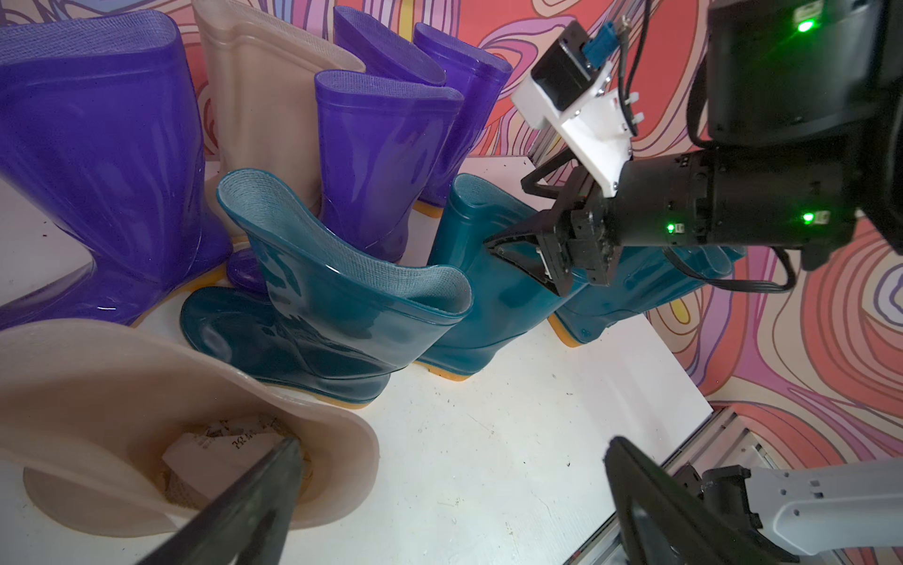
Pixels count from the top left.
[request] If the glossy beige rubber boot at 265,57 is pushed straight away from the purple boot at 101,149, which way does the glossy beige rubber boot at 265,57 slide in the image, right or left?
(A) left (B) right
[reply] (B)
[request] Trimming a strip off just one side edge, which side, left or right, would you crop to cut out the glossy beige rubber boot at 265,57 but keep the purple boot at 101,149?
(A) left (B) right
[reply] (B)
